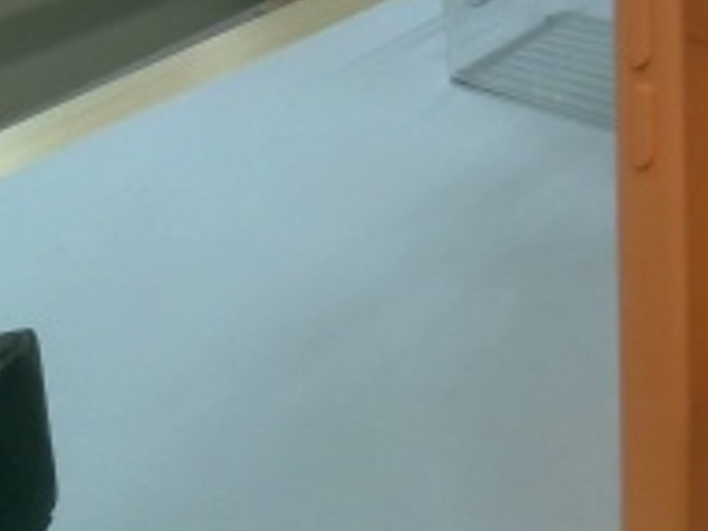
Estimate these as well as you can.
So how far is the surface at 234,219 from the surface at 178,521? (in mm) 140 millimeters
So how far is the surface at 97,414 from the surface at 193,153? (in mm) 155 millimeters
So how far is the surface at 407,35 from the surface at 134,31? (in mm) 1276 millimeters
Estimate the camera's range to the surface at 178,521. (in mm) Estimated at 208 millimeters.
